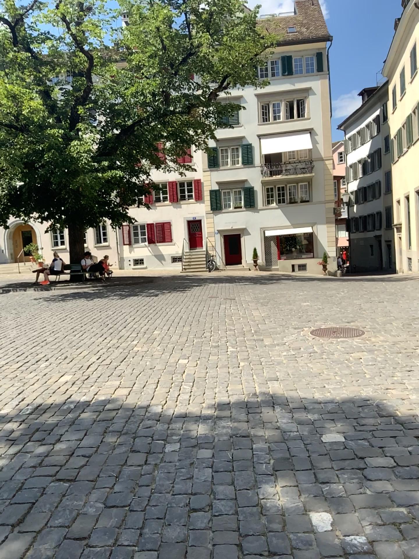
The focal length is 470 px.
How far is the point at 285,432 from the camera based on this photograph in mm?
3588

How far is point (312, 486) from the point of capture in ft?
9.24

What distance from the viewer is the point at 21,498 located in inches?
112

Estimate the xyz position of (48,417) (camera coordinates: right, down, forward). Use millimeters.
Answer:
(-1457, 1249, 4195)

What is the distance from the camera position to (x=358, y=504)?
262 cm

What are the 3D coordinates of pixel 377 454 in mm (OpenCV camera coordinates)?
(1127, 1188, 3150)

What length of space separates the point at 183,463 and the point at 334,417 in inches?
53.5

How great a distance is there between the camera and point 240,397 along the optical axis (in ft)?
14.4

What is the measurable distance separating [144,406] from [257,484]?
1.71 meters

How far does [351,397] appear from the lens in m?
4.20

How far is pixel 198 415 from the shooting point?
4.03 metres

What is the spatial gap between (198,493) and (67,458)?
1.10 m

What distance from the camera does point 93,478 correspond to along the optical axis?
9.98 feet

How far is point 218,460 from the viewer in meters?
3.19

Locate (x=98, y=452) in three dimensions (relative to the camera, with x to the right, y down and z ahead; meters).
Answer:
(-0.82, 1.27, 3.42)
